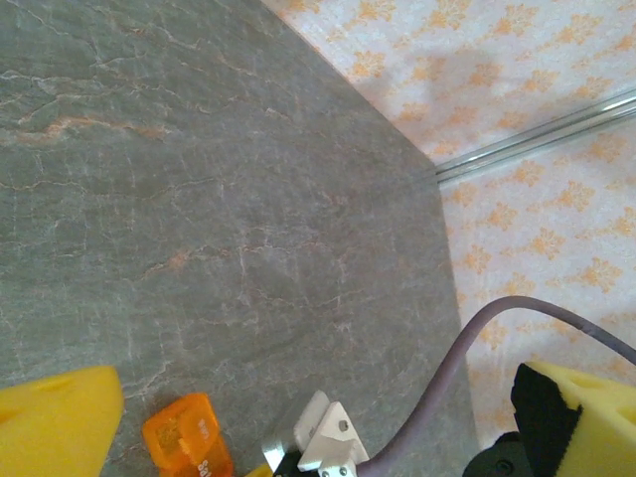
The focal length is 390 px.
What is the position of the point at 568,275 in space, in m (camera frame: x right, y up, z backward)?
(0.431, -0.061, -0.654)

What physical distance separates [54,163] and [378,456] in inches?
9.56

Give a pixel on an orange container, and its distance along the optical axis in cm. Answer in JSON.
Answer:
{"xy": [187, 437], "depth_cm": 23.2}

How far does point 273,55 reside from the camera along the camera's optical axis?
0.452 meters

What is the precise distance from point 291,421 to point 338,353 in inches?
8.45

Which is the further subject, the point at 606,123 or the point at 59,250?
the point at 606,123

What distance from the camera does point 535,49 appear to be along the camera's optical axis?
557mm

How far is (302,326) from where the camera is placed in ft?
1.219

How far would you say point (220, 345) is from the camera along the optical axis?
0.968ft

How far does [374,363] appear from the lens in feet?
1.475

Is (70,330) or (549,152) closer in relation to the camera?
(70,330)

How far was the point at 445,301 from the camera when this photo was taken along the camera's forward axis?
2.188ft

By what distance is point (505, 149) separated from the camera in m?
0.755

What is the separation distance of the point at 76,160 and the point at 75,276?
0.075 m

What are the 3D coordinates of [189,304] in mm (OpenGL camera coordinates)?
(-90, -47, -284)

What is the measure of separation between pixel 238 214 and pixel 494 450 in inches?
10.08

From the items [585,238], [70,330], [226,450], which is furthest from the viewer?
[585,238]

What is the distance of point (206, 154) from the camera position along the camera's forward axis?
333 mm
